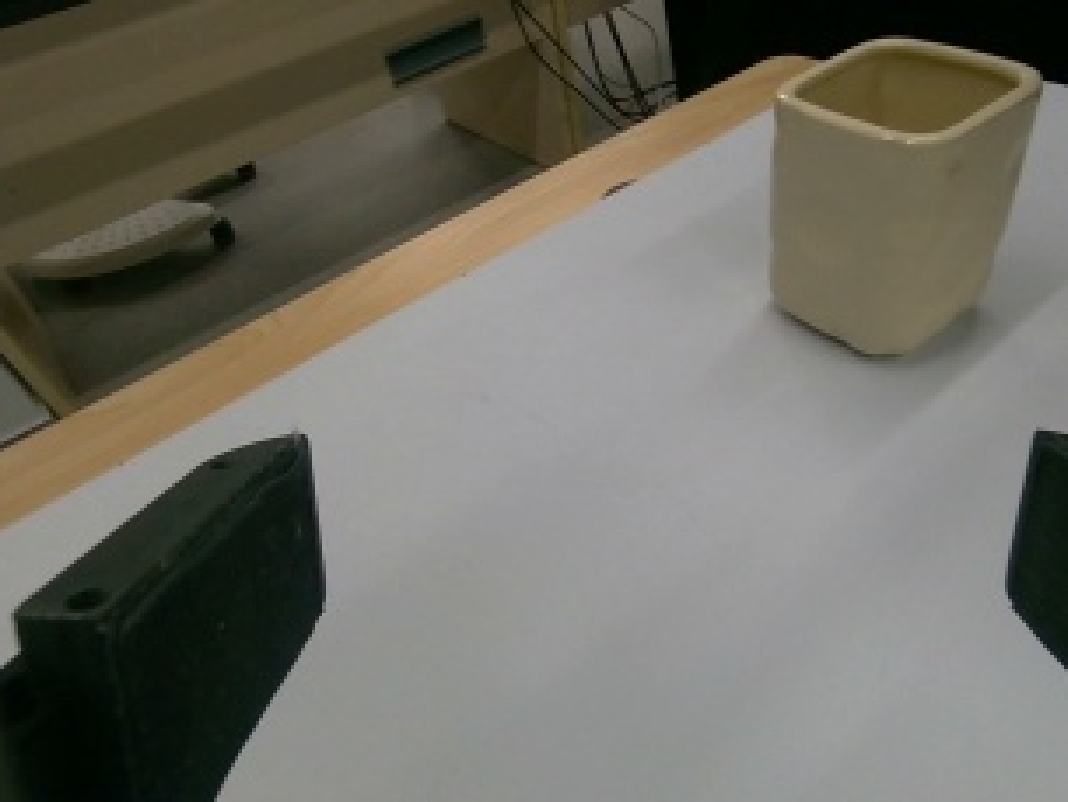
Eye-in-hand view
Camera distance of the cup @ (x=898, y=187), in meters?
0.277 meters.
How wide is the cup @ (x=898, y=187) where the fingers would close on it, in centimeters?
10.0 centimeters.
